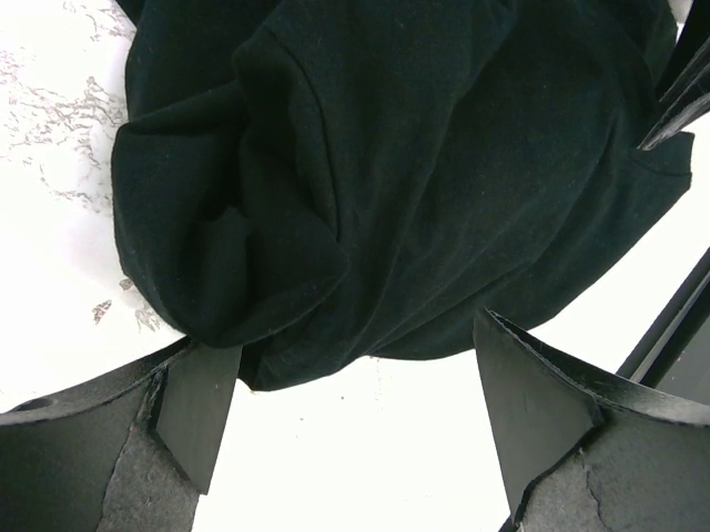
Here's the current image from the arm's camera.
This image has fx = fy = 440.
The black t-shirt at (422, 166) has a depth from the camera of 6 inches.
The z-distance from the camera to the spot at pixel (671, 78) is 7 inches.
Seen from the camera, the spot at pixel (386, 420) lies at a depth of 11 inches.
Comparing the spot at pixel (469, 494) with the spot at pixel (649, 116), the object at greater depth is the spot at pixel (469, 494).
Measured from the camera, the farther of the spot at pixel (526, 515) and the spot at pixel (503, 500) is the spot at pixel (503, 500).
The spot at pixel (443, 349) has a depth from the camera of 10 inches.
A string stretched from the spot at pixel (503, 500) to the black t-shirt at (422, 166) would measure 11 inches.
